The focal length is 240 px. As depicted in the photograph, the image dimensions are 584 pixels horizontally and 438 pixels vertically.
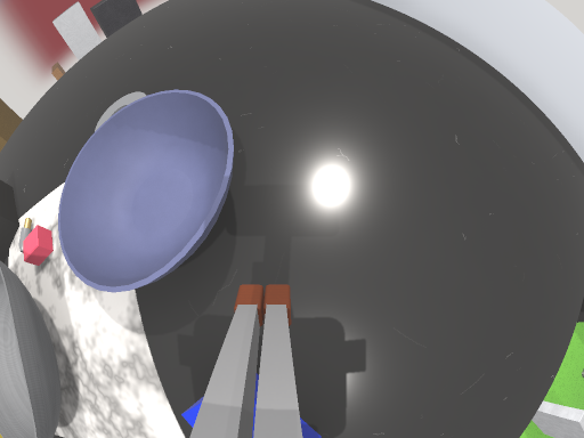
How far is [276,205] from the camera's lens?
16.3 centimetres

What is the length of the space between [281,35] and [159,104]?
0.187m

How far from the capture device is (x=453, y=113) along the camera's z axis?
190mm

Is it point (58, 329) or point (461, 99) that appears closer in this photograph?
point (58, 329)

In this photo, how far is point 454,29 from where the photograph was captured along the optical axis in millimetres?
232

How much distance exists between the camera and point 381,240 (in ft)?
0.499

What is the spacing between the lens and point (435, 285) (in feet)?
0.457

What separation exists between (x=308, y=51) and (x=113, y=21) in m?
1.145

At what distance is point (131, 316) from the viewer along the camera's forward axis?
0.457 ft

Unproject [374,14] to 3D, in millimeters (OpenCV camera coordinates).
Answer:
(129, -319, 266)

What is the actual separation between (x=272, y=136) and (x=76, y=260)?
0.556 feet

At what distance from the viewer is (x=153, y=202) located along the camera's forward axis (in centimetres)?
16.4

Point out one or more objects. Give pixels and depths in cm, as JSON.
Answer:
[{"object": "bowl", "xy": [146, 189], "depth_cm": 16.8}, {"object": "plug", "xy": [25, 233], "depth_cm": 15.4}, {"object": "block", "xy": [38, 245], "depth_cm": 13.8}]

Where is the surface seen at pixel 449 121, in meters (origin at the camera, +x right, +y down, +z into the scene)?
(0.152, -0.094, 0.186)

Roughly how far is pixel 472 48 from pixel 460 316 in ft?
1.259

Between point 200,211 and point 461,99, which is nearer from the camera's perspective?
point 200,211

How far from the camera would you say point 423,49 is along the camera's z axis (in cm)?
23.0

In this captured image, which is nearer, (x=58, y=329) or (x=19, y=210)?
(x=58, y=329)
